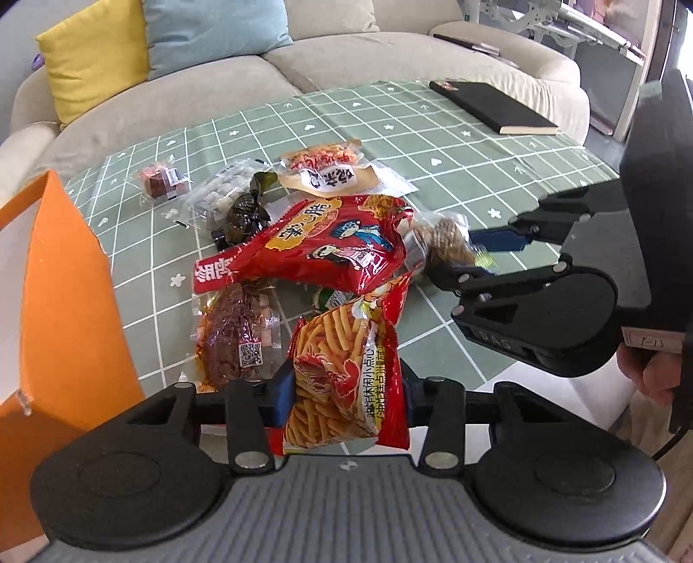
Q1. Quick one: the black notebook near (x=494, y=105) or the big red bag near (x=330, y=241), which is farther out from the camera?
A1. the black notebook

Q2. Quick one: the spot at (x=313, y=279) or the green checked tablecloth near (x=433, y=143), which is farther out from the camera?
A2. the green checked tablecloth near (x=433, y=143)

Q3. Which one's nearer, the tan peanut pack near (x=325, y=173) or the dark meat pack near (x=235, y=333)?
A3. the dark meat pack

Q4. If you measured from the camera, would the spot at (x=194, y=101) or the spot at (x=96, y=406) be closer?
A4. the spot at (x=96, y=406)

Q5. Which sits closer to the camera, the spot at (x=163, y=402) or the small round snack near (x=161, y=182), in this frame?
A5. the spot at (x=163, y=402)

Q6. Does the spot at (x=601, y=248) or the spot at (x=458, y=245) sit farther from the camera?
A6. the spot at (x=458, y=245)

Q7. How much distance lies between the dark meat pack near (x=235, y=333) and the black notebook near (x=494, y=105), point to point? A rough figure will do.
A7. 510 millimetres

